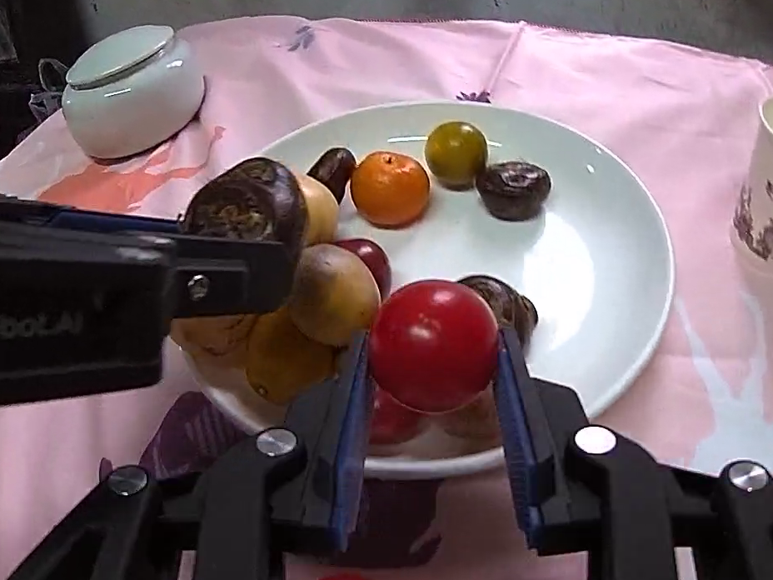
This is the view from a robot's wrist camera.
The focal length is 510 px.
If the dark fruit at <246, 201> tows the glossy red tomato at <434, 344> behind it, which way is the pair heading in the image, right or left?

Left.

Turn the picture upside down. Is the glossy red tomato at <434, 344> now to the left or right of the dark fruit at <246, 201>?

Left.

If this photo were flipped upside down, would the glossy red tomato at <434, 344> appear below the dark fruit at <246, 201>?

No.

